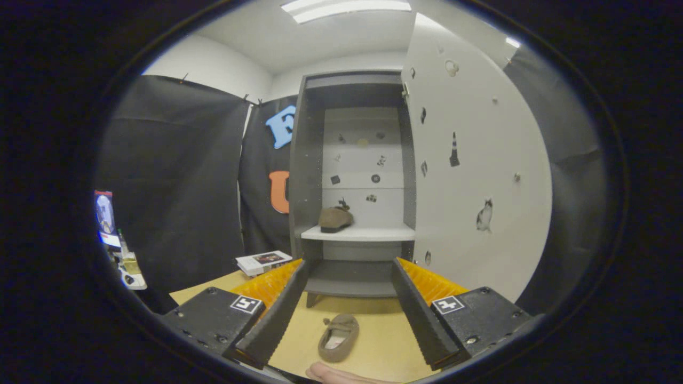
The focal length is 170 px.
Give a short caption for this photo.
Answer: Gripper facing an open grey cabinet
Based on this photo, what's the distance between the grey cabinet at pixel (307,176) and the flat white box at pixel (264,262)? In millimetres, please.
Answer: It comes to 495 millimetres.
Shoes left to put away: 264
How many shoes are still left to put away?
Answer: 264 shoes
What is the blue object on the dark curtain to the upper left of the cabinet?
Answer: It is a blue letter F.
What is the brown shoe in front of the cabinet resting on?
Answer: The light wooden surface
